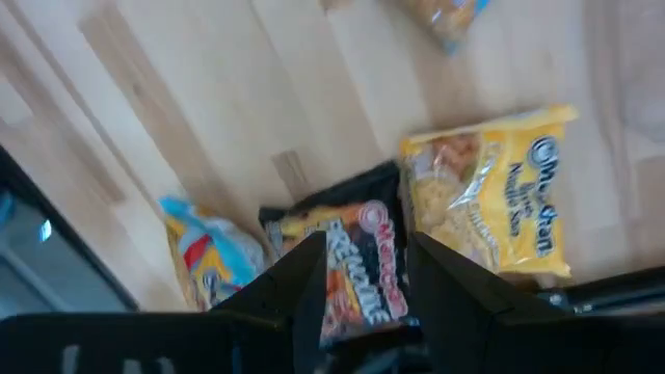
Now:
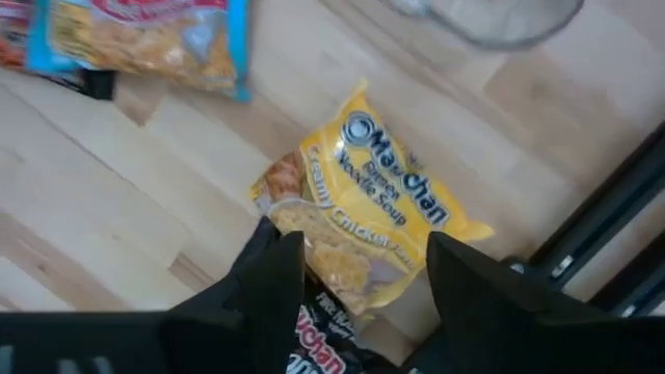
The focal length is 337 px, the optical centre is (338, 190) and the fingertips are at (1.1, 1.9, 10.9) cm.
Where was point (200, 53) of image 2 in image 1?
out of view
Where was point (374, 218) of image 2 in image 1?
[498, 222]
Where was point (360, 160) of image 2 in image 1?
[525, 178]
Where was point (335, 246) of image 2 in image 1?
[455, 229]
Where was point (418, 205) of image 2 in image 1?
[537, 230]
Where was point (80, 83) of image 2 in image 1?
out of view
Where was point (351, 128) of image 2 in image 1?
[539, 149]
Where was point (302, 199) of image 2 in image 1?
[458, 183]
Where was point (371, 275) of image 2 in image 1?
[467, 258]
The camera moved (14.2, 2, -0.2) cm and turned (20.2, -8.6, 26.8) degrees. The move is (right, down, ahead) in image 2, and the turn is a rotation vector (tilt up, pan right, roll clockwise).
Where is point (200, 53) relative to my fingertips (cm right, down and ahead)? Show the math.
Same point in image 1: out of view, so can't triangulate
Estimated depth ≈ 21.0 cm
Right of the camera ≈ -8.7 cm
Down from the camera ≈ -8.7 cm
Offset = (right, down, depth) - fingertips = (-8.7, -8.7, 21.0) - (1.1, 1.9, 10.9) = (-9.8, -10.6, 10.1) cm
Between the fingers? no
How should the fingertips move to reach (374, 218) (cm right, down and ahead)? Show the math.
Same point in image 1: (498, 222)
Lens distortion: small
Corrected for the turn = (498, 222) rotated by (-20.2, 8.6, -26.8) degrees = (603, 251)
Disparity in x = 603 - 374 = 229 px
Pixels from centre = 603 - 338 = 265 px
Depth = (focal length * move right - pixels from centre * move ahead) / disparity = (337 * 14.2 - 265 * (-0.2)) / 229 = (4785.4 - (-53)) / 229 = 4838.4 / 229 = 21.1 cm
Right of the camera = (x - centre x) * depth / focal length = (374 - 338) * 21.1 / 337 = 2.3 cm
Down from the camera = (y - centre y) * depth / focal length = (218 - 190) * 21.1 / 337 = 1.8 cm
Offset = (right, down, depth) - fingertips = (2.3, 1.8, 21.1) - (1.1, 1.9, 10.9) = (1.2, -0.1, 10.2) cm
Between the fingers? no
